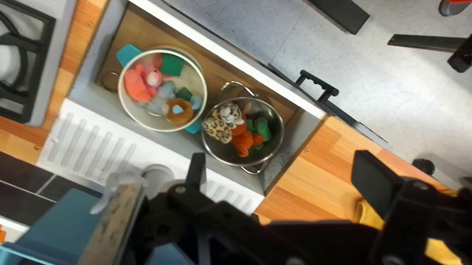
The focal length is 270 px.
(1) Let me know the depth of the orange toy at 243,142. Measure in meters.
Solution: 0.438 m
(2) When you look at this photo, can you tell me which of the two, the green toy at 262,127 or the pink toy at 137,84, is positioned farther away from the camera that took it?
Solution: the green toy
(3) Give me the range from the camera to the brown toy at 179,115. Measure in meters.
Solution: 0.399 m
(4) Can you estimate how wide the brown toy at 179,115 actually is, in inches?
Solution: 1.5 in
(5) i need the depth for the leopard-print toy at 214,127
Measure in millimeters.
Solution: 408 mm
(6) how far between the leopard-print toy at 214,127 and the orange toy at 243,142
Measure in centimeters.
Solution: 6.0 cm
